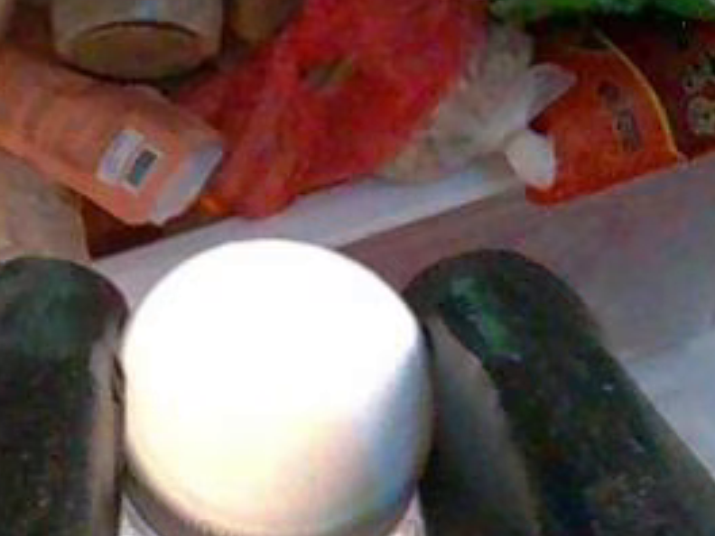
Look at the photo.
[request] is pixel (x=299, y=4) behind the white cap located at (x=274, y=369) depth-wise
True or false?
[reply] True.
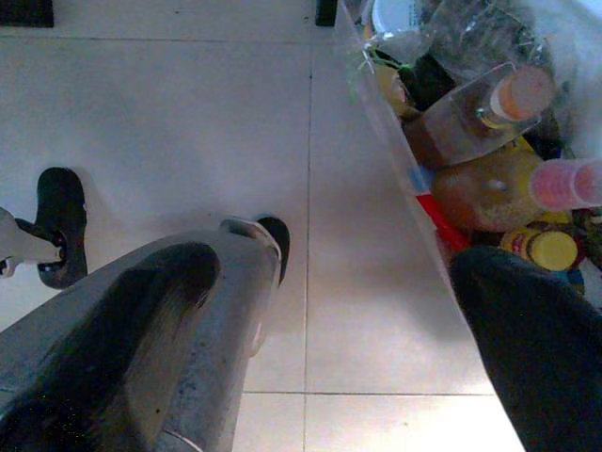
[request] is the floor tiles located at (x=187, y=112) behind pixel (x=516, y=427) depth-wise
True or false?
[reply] True.
